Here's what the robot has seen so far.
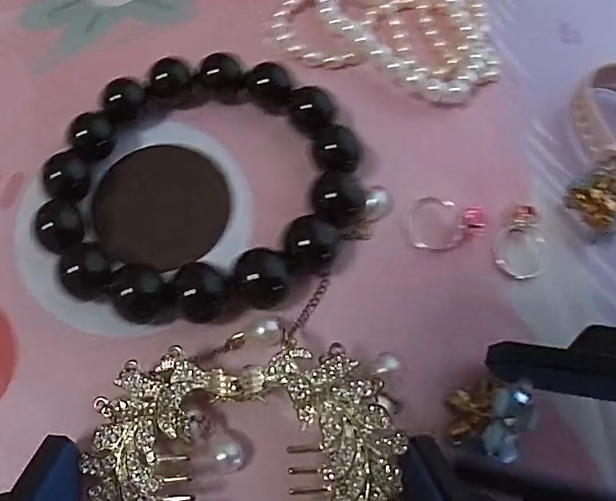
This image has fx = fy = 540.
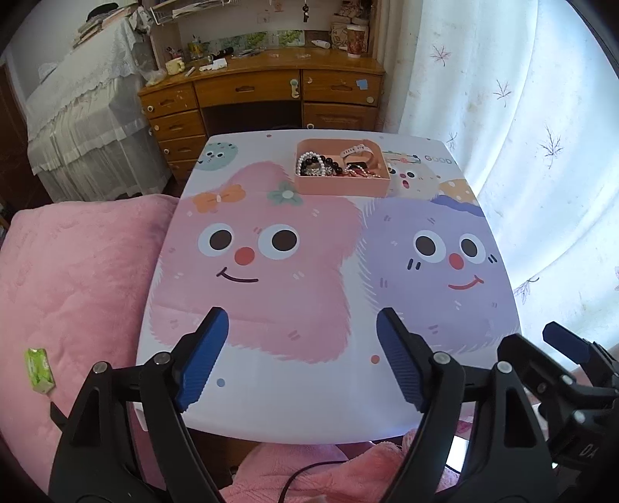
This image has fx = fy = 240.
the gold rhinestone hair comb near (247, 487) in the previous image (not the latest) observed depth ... 11.8 cm
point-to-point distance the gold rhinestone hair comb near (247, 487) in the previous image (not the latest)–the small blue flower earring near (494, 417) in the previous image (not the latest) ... 6.2 cm
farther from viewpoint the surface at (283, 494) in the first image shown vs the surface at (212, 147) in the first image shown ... the surface at (212, 147) in the first image shown
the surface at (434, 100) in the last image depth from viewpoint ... 53.0 cm
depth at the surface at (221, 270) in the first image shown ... 13.1 cm
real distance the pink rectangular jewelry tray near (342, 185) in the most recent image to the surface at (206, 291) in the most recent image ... 30.1 cm
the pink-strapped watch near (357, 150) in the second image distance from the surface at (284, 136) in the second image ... 22.2 cm
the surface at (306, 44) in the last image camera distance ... 104.0 cm
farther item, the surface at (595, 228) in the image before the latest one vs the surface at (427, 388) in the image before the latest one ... the surface at (595, 228) in the image before the latest one
